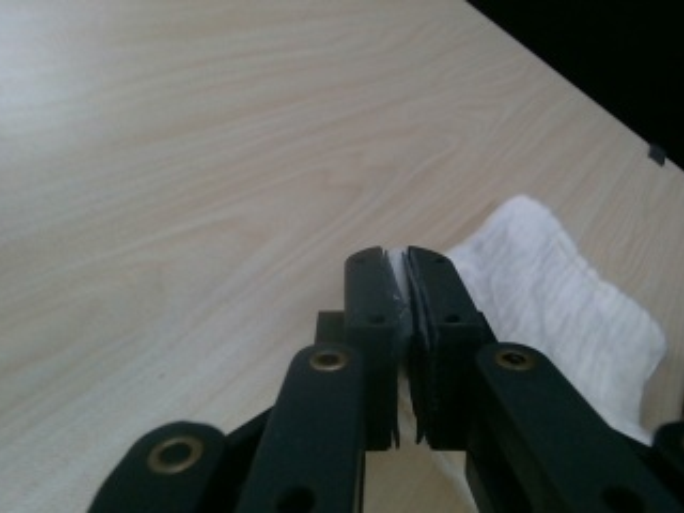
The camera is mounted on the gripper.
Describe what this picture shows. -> A black robot gripper holds a white cloth over a light wood-grain table, with a dark area beyond the table's edge.
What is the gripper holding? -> A white cloth
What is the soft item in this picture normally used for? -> It is normally used for wiping or drying things.
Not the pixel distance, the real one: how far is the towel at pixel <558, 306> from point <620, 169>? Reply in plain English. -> Taking depth into account, the towel at pixel <558, 306> and point <620, 169> are 10.4 inches apart.
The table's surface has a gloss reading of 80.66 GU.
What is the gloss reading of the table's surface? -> The table's surface has a gloss reading of 80.66 GU.
